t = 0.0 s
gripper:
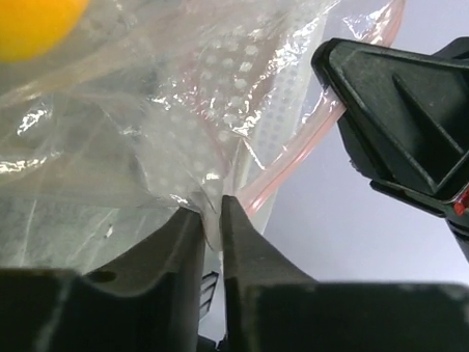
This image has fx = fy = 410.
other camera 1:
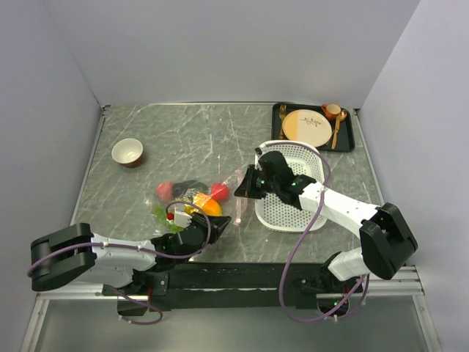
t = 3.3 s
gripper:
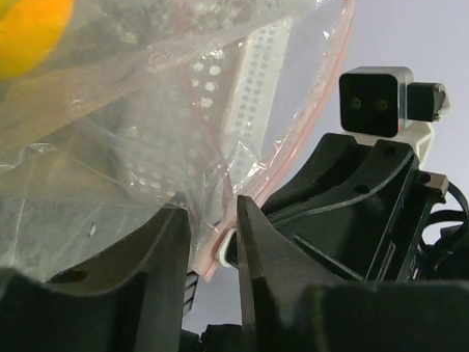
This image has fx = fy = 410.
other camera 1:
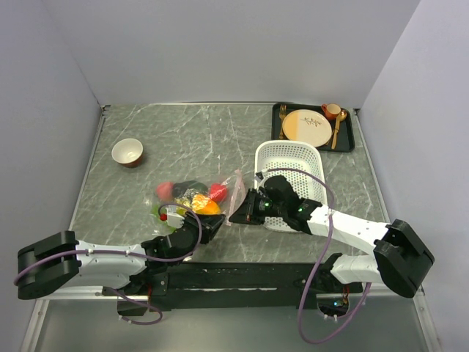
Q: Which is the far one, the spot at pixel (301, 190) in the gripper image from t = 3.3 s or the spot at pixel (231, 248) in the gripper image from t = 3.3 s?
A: the spot at pixel (301, 190) in the gripper image from t = 3.3 s
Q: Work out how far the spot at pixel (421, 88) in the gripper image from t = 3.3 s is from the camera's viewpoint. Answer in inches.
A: 9.6 in
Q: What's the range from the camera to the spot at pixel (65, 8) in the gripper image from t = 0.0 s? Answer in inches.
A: 4.4 in
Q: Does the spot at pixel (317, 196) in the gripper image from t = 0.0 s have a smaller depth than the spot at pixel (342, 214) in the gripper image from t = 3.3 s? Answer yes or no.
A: no
